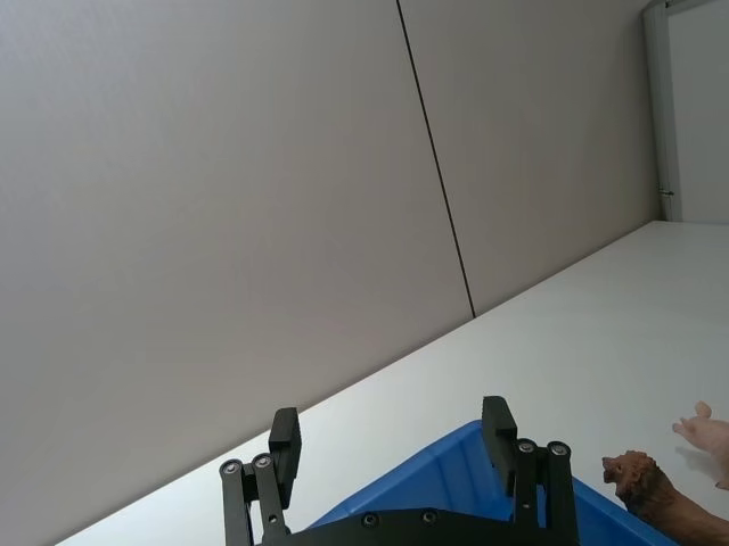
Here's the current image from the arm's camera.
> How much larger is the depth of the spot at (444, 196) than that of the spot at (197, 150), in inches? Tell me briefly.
5.5 in farther.
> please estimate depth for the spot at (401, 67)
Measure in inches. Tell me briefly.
21.3 in.
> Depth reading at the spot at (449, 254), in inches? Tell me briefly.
24.0 in.
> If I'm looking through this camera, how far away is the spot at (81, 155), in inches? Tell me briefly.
Maybe 16.2 in.
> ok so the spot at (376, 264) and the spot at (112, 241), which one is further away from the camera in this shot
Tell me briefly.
the spot at (376, 264)
